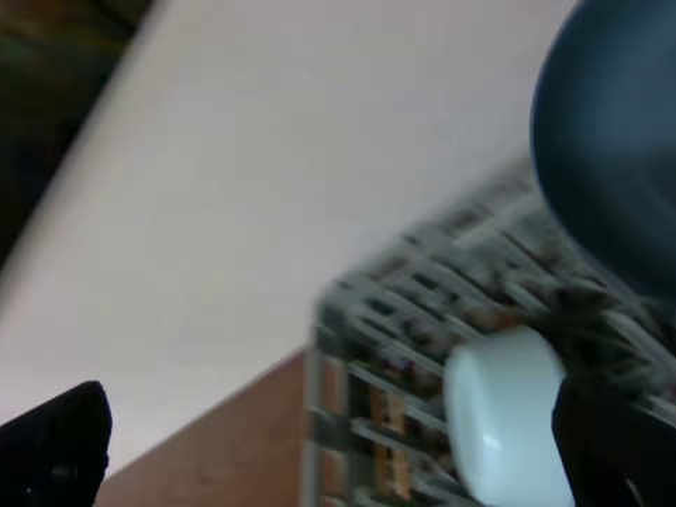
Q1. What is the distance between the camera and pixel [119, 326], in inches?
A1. 24.4 inches

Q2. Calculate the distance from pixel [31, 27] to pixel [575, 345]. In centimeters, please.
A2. 251.8 centimeters

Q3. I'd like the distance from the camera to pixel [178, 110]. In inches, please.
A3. 16.0 inches

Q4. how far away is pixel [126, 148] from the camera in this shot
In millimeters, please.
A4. 432 millimeters

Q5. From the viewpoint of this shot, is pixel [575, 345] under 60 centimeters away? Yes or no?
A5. Yes

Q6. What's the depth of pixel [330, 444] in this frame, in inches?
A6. 16.0 inches

